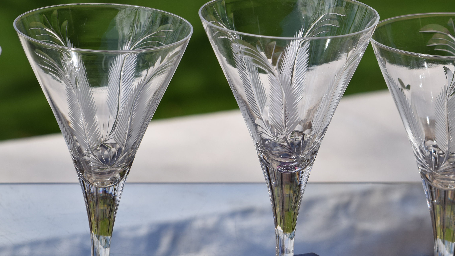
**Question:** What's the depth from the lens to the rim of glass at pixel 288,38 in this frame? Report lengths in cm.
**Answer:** Roughly 53.6 cm from the viewpoint.

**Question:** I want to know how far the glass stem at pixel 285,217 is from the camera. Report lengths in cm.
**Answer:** The camera is 60.8 cm from the glass stem at pixel 285,217.

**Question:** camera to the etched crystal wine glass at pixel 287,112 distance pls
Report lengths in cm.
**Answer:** I'd say 57.3 cm.

